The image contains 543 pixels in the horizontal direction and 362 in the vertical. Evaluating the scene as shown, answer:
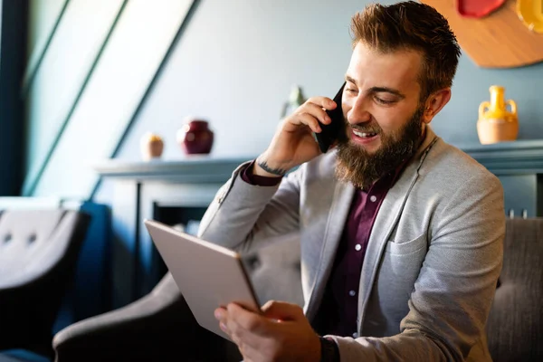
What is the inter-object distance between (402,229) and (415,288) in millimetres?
146

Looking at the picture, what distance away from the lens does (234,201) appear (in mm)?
1513

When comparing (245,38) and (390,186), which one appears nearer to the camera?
(390,186)

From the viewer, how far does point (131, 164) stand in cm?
267

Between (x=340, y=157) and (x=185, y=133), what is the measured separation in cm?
120

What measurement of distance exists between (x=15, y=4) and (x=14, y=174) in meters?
1.11

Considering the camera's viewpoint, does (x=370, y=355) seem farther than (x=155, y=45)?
No

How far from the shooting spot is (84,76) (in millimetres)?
3424

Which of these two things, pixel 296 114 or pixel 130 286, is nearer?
pixel 296 114

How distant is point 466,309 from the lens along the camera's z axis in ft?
3.90

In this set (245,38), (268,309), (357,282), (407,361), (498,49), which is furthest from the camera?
(245,38)

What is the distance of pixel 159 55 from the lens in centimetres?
303

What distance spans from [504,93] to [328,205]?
85 cm

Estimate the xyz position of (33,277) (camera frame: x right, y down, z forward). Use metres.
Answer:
(-1.00, 0.41, 2.42)

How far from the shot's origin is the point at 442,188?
1.29 metres

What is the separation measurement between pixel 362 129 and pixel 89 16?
2.60 metres

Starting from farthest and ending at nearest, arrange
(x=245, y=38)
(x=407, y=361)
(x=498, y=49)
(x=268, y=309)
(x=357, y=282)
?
(x=245, y=38), (x=498, y=49), (x=357, y=282), (x=407, y=361), (x=268, y=309)

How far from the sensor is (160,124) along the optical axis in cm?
303

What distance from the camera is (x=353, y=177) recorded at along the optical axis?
141 centimetres

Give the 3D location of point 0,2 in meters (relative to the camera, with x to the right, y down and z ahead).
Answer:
(-1.74, -1.15, 3.69)

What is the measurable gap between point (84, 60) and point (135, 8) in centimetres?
50

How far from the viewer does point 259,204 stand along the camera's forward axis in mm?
1519

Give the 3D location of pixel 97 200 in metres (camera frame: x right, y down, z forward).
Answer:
(-1.02, 0.11, 3.36)
